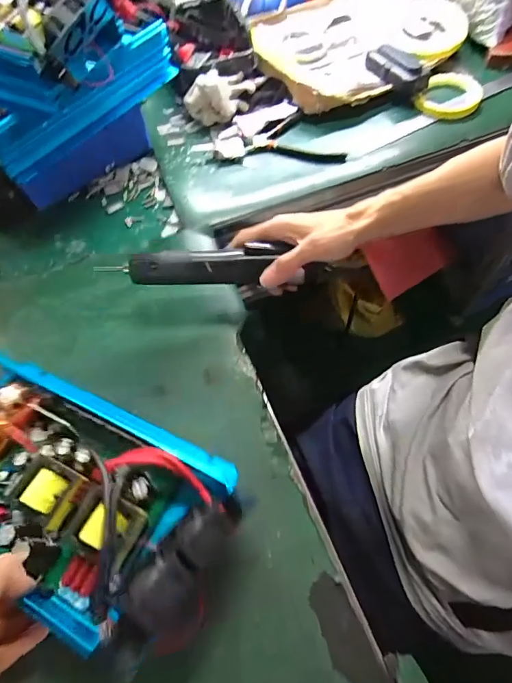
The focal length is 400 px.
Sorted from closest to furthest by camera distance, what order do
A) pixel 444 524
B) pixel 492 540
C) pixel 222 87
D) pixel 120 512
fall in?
1. pixel 120 512
2. pixel 492 540
3. pixel 444 524
4. pixel 222 87

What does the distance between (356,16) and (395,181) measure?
0.352 meters

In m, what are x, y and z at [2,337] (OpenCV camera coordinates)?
(-0.287, -0.005, 0.455)

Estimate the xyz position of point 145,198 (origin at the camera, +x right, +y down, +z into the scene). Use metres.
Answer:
(-0.153, -0.198, 0.554)

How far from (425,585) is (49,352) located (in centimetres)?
48.2

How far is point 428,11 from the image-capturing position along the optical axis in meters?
0.631

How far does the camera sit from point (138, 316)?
0.460 metres

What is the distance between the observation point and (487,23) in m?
0.608

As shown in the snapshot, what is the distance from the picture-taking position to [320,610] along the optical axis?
0.314 m

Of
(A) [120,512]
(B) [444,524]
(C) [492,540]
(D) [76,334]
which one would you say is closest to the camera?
(A) [120,512]

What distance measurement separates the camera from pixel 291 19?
67.1cm

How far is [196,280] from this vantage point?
16.68 inches

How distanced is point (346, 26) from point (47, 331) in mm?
690

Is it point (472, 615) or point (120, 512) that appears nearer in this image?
point (120, 512)

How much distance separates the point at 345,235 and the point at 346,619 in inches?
12.79

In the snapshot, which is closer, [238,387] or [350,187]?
[238,387]

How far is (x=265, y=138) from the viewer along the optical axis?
58.2 centimetres

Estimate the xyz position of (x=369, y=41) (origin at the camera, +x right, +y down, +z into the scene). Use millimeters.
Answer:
(184, -484, 648)

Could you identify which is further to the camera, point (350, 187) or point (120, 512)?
point (350, 187)

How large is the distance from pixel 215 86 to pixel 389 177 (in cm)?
27.8

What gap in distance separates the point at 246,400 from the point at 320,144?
15.70 inches

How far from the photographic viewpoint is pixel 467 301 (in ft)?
3.719

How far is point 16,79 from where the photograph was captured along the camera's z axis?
411mm
